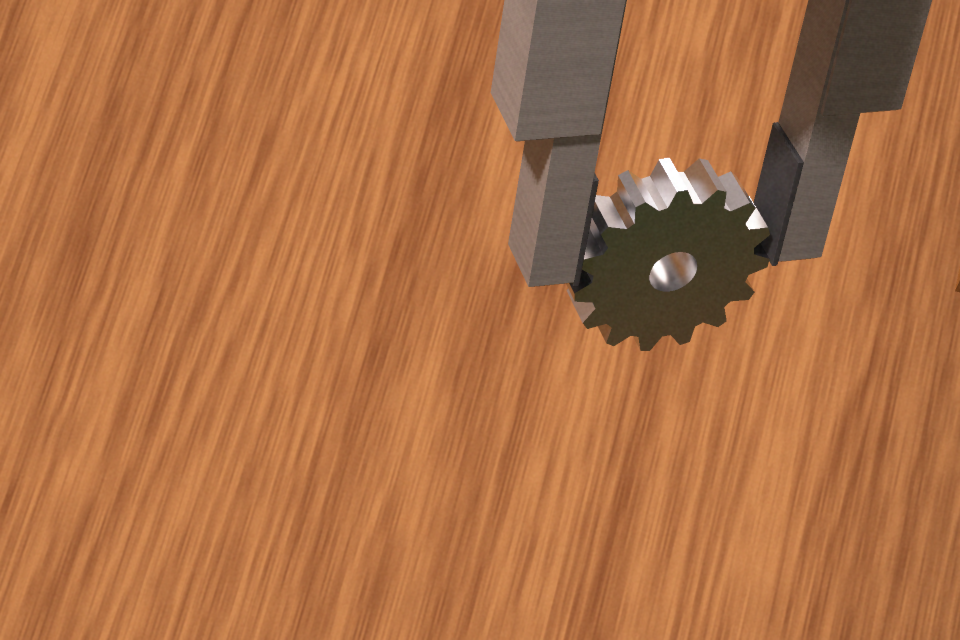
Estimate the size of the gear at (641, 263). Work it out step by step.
Real size ~ 5.5 cm
Edges: (571, 300), (754, 206)
Size in the image = sqrt((754 - 571)**2 + (300 - 206)**2) = 206 px
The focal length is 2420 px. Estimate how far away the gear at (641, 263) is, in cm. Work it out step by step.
Distance from the camera = focal length * real size / size in the image = 2420 * 5.5 / 206 = 64.6 cm
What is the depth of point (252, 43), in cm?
208.8
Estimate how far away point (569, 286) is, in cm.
65.3
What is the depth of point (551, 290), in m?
2.000
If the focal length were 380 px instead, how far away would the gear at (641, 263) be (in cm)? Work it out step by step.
Distance from the camera = focal length * real size / size in the image = 380 * 5.5 / 206 = 10.1 cm
